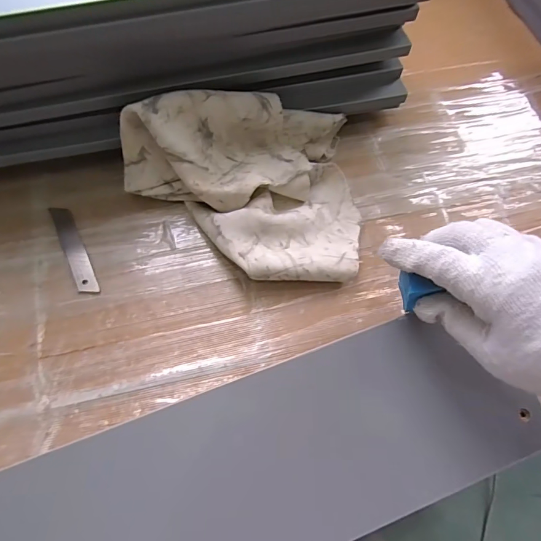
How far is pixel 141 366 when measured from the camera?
30.9 cm

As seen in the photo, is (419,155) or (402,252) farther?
(419,155)

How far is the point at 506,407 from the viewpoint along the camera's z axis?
0.950ft

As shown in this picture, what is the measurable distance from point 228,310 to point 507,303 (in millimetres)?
209

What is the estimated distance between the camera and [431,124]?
1.388 ft

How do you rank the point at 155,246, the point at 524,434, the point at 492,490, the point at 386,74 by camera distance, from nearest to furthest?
the point at 524,434 < the point at 155,246 < the point at 386,74 < the point at 492,490

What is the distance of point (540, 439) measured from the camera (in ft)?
0.94

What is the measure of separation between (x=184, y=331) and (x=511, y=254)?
24.3 cm

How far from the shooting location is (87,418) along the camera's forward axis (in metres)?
0.29

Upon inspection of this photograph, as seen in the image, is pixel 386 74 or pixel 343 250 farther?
pixel 386 74

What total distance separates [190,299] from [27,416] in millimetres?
151

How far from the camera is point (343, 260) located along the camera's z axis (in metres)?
0.33

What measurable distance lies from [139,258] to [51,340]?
9.8 cm

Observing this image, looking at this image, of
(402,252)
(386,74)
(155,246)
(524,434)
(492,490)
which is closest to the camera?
(402,252)

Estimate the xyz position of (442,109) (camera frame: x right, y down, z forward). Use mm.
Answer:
(198, -185, 434)

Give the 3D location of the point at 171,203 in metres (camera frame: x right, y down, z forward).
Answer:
(-0.096, -0.065, 0.366)

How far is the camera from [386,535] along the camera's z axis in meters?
0.96

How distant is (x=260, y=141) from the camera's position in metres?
0.37

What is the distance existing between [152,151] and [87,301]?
0.14m

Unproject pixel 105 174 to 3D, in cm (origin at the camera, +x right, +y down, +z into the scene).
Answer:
(-16.2, -9.4, 37.1)

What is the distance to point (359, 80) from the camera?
398 millimetres

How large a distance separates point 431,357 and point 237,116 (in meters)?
0.26

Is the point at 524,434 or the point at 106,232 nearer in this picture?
the point at 524,434
